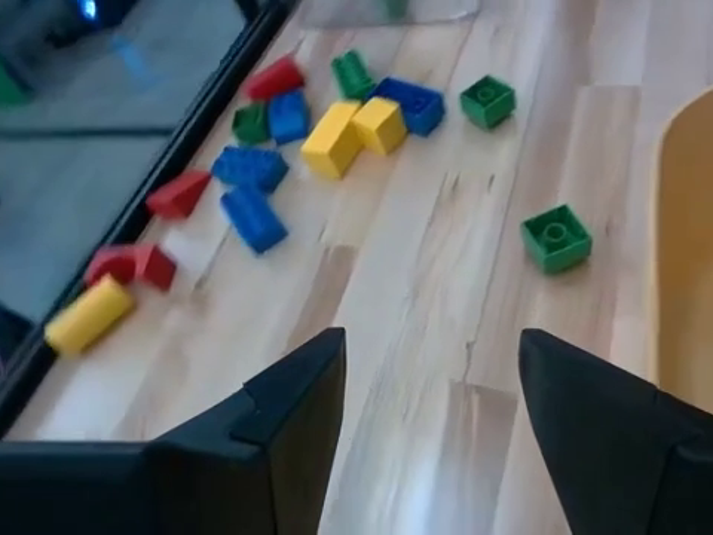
Shifting my gaze from the green block at (x=556, y=237) to the blue block at (x=421, y=101) in this shot, do my eyes move left or right?
=> Left.
If this photo were printed on thin paper and viewed from the printed side, on which side would the red wedge-like block at (x=173, y=201) be: right or left?
=> Left.
Reading the image from left to right, which do you come to first, the green block at (x=556, y=237) or the red wedge-like block at (x=173, y=201)?
=> The red wedge-like block.
